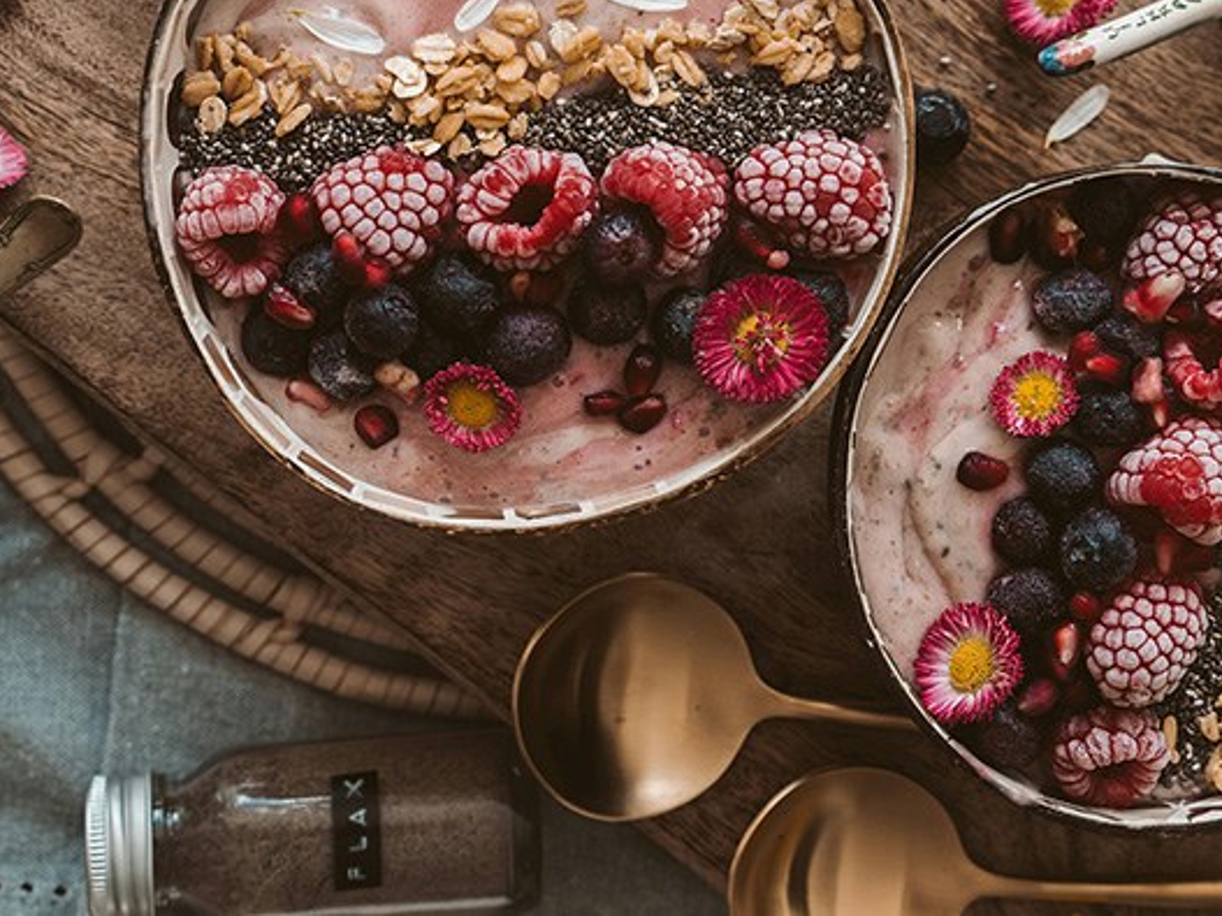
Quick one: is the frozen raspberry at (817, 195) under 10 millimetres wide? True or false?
False.
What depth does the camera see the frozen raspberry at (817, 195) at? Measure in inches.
It's 13.0 inches away.
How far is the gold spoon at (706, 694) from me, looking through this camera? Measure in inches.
Looks like 14.8 inches.
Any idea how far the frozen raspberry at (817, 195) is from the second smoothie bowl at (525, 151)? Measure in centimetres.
Looks like 5.0 centimetres.
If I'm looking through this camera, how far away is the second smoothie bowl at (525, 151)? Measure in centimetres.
Roughly 33.3 centimetres.
